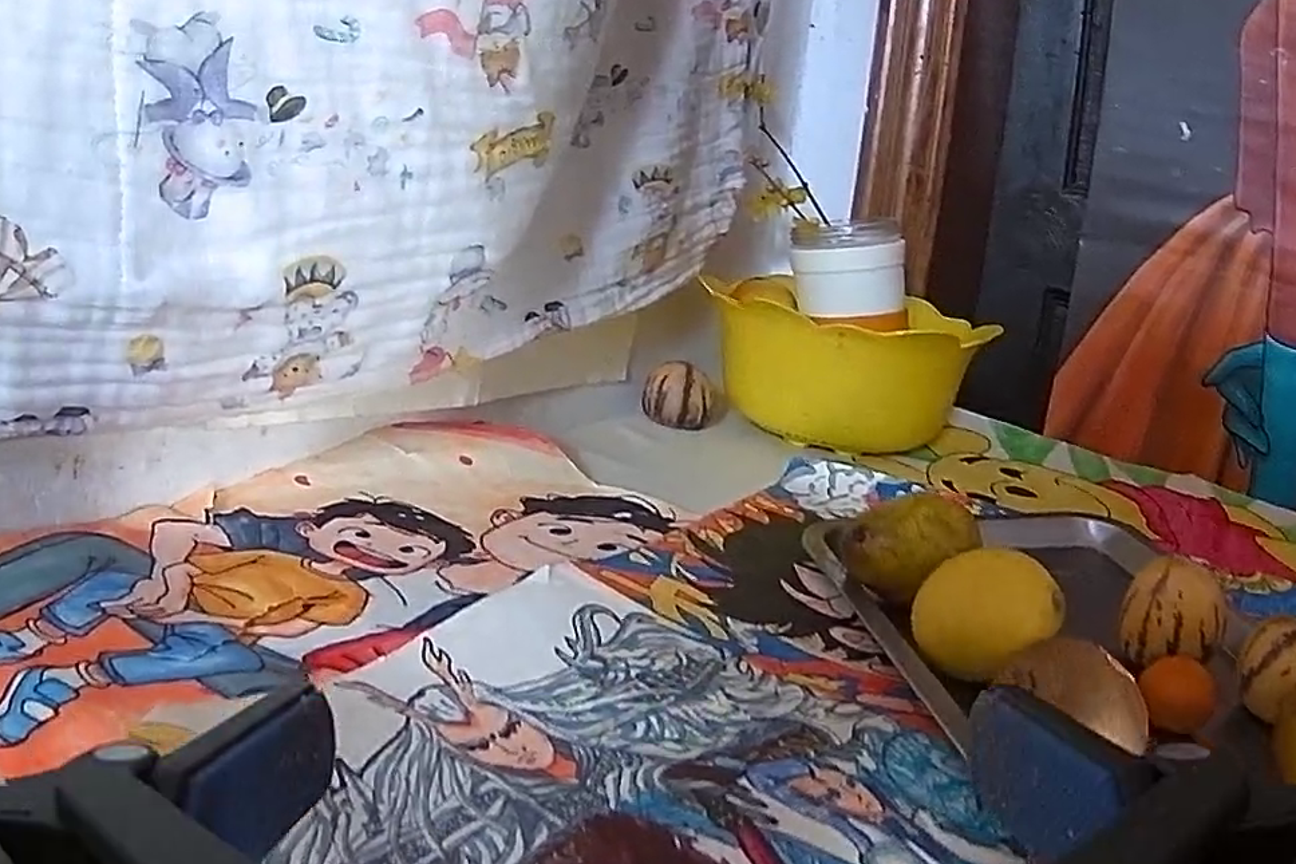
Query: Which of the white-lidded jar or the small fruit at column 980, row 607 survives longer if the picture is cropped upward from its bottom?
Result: the white-lidded jar
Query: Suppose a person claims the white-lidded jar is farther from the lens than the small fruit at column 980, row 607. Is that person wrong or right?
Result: right
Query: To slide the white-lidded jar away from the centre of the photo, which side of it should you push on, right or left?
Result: left
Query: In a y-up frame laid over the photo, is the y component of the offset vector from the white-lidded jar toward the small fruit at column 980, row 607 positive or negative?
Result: negative
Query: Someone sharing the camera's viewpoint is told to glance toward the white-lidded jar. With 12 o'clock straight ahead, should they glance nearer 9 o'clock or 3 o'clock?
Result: 3 o'clock
